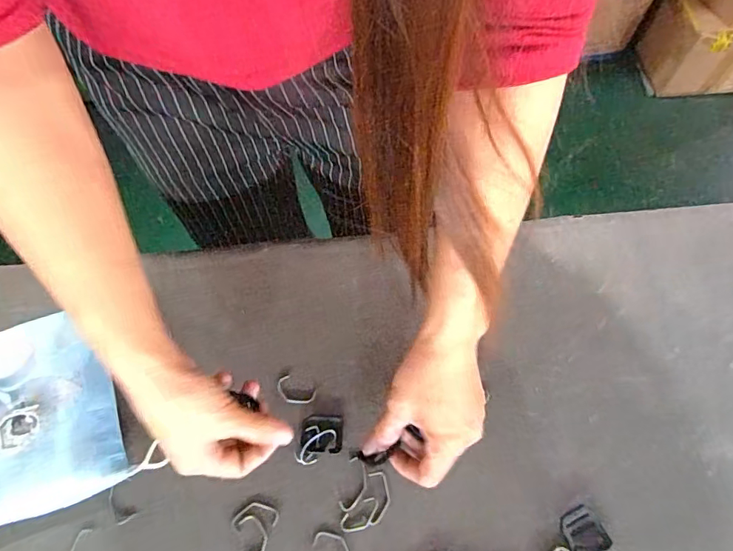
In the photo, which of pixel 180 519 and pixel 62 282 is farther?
pixel 180 519

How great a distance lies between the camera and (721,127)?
4.270 ft

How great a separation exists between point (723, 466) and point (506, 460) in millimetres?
178

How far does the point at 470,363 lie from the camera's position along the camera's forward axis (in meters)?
0.346

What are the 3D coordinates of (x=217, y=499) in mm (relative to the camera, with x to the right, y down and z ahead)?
(-121, 181, 384)

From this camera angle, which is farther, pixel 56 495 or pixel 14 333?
pixel 14 333

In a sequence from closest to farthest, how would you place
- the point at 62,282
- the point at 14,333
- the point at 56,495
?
the point at 62,282
the point at 56,495
the point at 14,333

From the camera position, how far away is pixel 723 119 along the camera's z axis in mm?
1300

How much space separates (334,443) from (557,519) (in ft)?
0.605

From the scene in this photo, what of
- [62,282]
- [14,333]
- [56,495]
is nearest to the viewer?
[62,282]

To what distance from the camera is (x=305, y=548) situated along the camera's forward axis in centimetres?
36.9

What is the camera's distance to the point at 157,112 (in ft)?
1.389

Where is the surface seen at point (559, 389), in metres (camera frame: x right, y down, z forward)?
(0.168, 0.099, 0.420)

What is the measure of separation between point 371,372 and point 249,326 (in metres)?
0.121

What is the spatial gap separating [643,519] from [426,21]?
0.392m

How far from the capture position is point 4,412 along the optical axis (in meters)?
0.382

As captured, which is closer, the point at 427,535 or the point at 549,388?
the point at 427,535

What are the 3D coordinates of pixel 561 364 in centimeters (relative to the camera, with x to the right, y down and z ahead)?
(17.2, 7.9, 42.7)

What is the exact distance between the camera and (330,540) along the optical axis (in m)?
0.371

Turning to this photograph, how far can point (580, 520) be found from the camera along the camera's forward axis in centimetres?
37.5

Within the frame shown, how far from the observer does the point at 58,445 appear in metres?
0.372

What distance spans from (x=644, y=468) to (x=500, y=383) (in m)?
0.131

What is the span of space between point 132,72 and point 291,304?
235 mm
